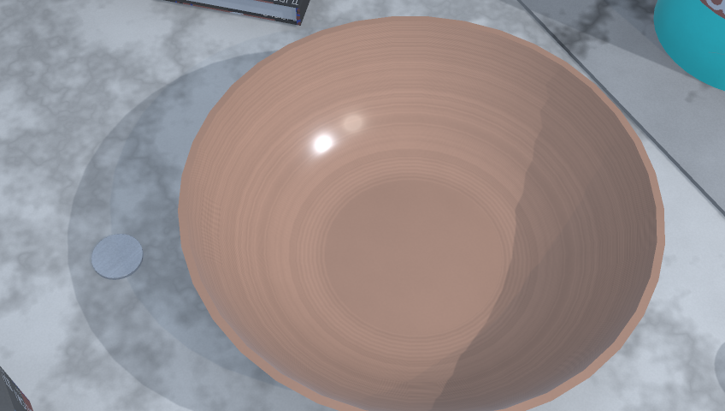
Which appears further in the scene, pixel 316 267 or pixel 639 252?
pixel 316 267

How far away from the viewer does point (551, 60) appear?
1.220ft

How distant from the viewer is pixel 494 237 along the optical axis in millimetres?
380

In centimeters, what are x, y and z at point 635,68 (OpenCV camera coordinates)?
(13.4, -6.8, 43.5)

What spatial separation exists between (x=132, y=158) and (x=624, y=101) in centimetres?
23.3

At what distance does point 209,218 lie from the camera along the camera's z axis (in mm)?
344

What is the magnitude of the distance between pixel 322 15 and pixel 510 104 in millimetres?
120

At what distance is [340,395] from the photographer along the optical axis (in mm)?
312

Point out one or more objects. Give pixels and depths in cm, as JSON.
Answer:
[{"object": "coin", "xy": [117, 256], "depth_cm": 37.4}]

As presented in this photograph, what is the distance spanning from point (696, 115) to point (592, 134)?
83mm

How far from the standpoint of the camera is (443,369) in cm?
34.1

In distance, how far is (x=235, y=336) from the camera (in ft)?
0.989

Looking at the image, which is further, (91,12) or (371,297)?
(91,12)

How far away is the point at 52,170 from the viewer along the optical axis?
399 millimetres

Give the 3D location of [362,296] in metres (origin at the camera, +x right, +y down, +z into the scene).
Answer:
(0.000, 0.037, 0.363)

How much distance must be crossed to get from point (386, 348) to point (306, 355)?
0.115 ft

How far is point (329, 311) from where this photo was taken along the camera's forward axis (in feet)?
1.176

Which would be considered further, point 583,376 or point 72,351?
point 72,351
